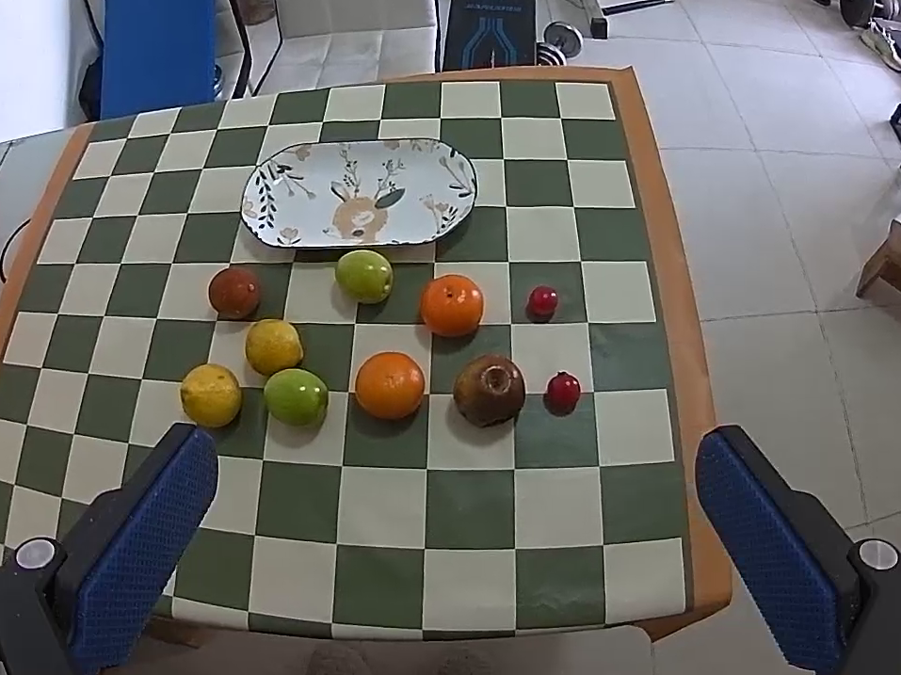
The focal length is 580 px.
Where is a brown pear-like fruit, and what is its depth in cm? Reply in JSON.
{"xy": [490, 392], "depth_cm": 49.9}
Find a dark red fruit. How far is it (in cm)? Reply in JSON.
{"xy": [233, 293], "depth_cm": 57.4}
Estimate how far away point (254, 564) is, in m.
0.466
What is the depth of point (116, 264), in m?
0.654
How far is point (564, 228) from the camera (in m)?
0.659
